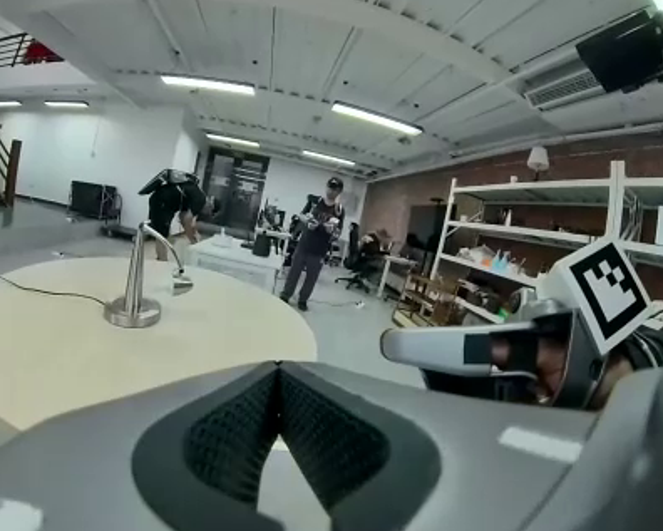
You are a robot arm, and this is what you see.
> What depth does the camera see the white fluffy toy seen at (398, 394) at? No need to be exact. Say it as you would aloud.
not in frame
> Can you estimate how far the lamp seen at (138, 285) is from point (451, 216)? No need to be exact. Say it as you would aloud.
three hundred seventy-eight centimetres
